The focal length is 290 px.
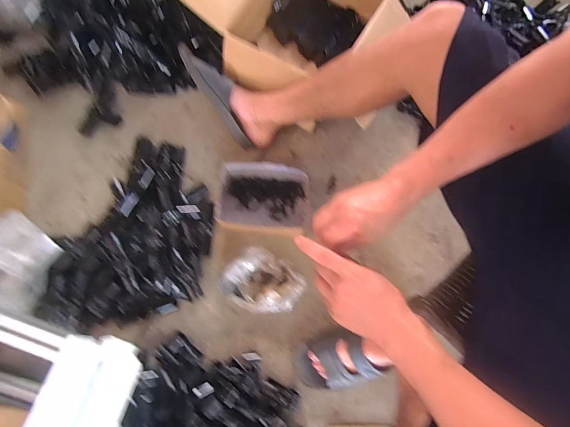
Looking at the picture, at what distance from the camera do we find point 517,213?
0.409m

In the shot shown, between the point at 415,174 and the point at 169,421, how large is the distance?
63.7 cm

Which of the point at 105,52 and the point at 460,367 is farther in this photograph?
the point at 105,52

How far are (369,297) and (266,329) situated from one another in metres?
0.356

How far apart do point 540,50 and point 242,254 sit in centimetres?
59.2

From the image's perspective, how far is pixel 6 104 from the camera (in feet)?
2.389

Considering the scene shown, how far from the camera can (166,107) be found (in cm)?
77.9

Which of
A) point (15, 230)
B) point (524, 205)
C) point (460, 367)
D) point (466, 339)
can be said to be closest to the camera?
point (460, 367)

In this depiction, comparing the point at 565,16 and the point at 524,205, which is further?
the point at 565,16

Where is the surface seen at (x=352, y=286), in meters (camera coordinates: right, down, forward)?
(0.085, 0.092, 0.371)

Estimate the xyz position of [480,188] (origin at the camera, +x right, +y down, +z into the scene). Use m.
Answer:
(0.281, -0.036, 0.424)

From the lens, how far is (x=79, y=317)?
0.658 metres

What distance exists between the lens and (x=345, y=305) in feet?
1.232

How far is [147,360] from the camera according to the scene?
25.07 inches

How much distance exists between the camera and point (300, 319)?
0.667 metres

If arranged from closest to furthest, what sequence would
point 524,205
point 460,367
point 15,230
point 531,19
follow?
1. point 460,367
2. point 524,205
3. point 15,230
4. point 531,19

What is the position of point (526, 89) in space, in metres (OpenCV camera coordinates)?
(0.253, -0.131, 0.308)

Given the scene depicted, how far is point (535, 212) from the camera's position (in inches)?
15.60

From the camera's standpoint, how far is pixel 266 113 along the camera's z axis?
67.8cm

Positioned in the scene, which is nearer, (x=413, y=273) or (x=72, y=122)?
(x=413, y=273)

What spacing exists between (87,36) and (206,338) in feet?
2.636

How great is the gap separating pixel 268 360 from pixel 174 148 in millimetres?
552

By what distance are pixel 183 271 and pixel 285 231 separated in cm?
24.3
